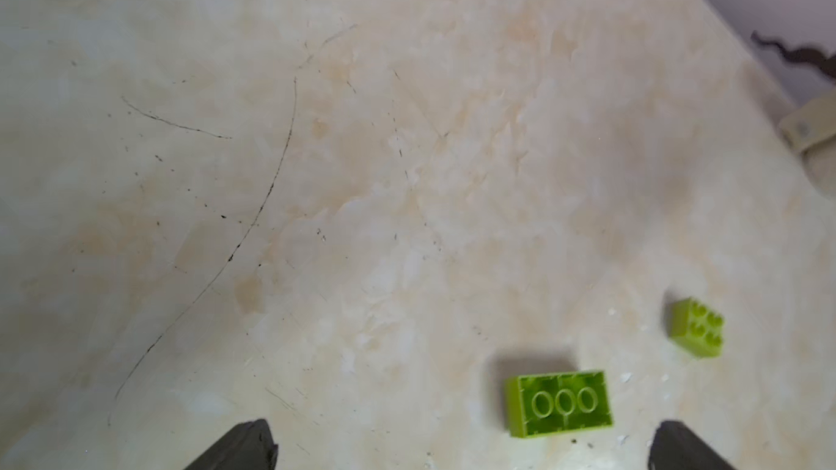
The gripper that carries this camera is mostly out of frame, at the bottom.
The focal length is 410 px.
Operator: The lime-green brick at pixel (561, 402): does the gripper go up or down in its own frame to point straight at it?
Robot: Down
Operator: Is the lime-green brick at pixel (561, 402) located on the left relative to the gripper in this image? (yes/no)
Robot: No
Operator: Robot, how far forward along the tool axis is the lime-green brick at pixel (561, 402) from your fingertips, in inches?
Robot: 4.6 in
